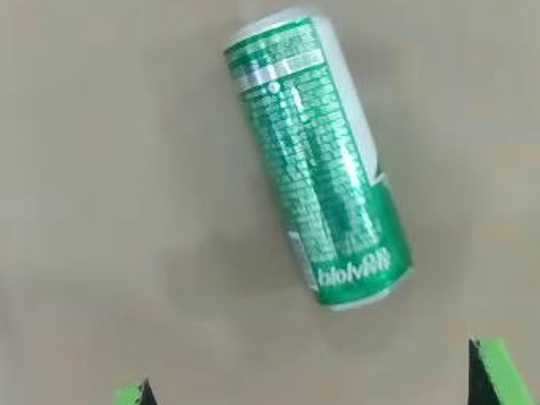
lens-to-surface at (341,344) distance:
0.31 meters.
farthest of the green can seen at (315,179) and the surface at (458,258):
The surface at (458,258).
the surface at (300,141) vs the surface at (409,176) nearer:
The surface at (300,141).
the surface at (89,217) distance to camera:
0.29 meters.
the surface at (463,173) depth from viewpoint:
0.31 meters.
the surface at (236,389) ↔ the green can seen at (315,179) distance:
0.13 meters.
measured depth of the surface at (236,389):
0.31 meters.
